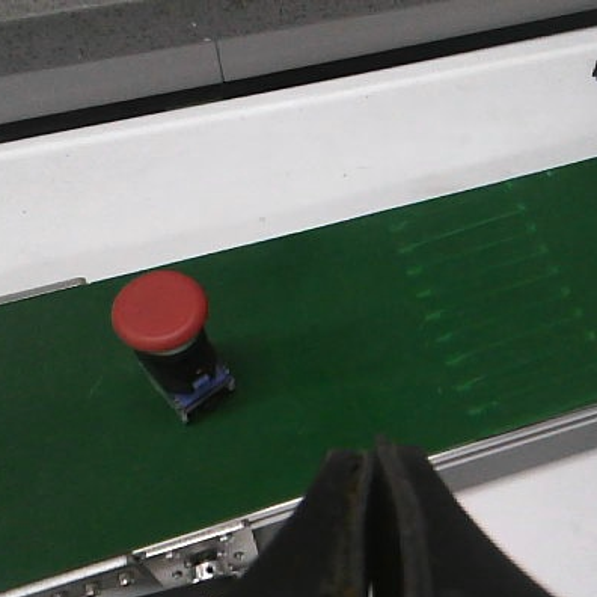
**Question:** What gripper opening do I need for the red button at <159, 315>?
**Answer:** 4cm

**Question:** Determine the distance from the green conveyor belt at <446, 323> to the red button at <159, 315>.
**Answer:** About 15cm.

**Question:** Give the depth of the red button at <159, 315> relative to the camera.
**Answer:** The red button at <159, 315> sits about 30cm away.

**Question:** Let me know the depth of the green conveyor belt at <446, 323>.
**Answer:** 39cm or so.

